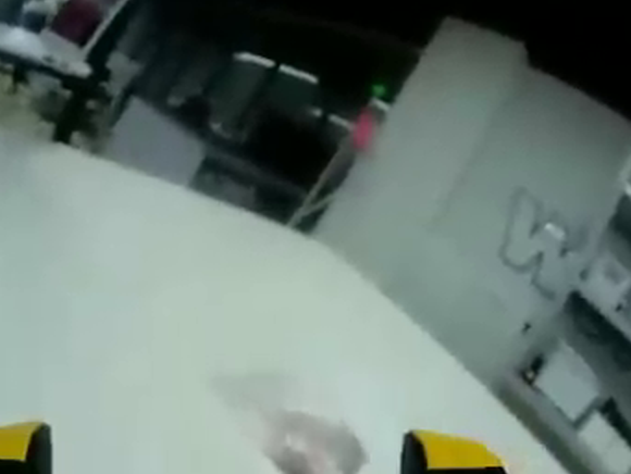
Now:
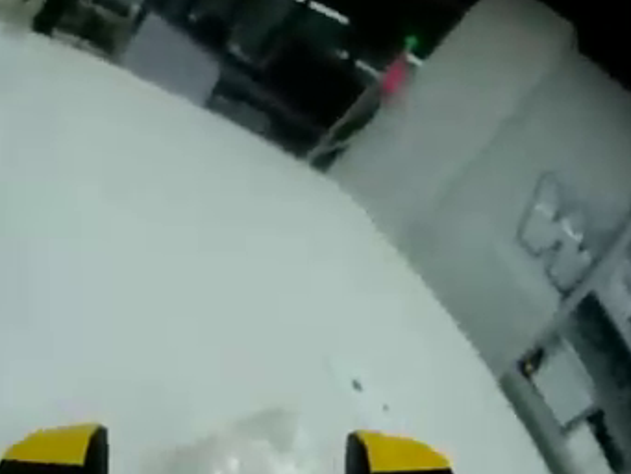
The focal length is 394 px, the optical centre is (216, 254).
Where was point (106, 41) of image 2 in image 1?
[89, 126]
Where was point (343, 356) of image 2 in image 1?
[315, 352]
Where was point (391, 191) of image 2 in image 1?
[375, 237]
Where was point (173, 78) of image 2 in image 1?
[161, 160]
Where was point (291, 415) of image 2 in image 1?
[278, 378]
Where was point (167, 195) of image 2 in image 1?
[183, 260]
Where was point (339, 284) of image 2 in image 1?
[313, 311]
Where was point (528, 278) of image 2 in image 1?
[515, 292]
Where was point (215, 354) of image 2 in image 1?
[227, 344]
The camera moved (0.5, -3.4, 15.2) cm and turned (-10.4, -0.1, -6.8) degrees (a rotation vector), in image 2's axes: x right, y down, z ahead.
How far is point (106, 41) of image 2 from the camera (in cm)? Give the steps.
Match in image 1: (89, 126)
Lens distortion: too large to triangulate
Depth by eye ≈ 261.6 cm
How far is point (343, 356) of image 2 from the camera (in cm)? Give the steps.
Match in image 1: (315, 352)
Lens distortion: too large to triangulate
Depth by eye ≈ 28.9 cm
